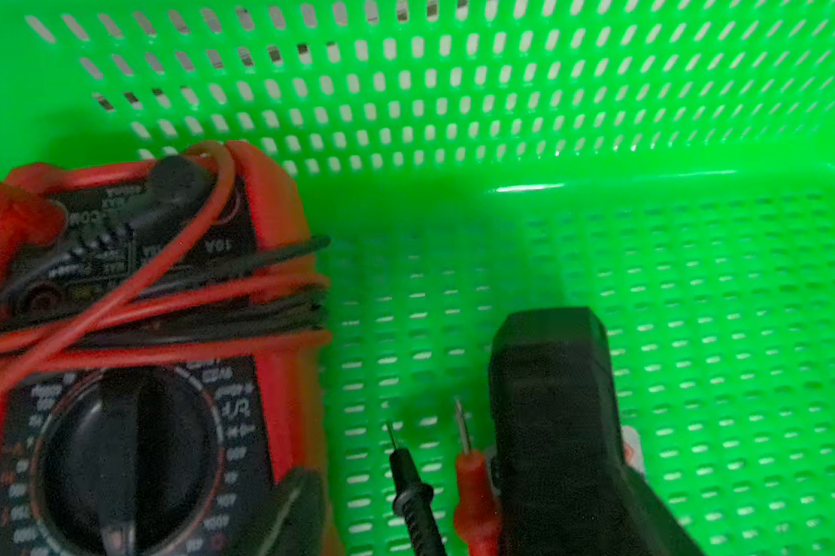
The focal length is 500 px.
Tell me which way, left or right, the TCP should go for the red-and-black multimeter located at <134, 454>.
left

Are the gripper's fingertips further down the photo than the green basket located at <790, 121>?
yes

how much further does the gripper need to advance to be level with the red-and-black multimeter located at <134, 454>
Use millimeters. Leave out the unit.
11

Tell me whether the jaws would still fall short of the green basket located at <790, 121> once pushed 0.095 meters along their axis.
yes

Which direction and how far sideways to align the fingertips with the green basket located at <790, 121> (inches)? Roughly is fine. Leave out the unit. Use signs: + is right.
+5

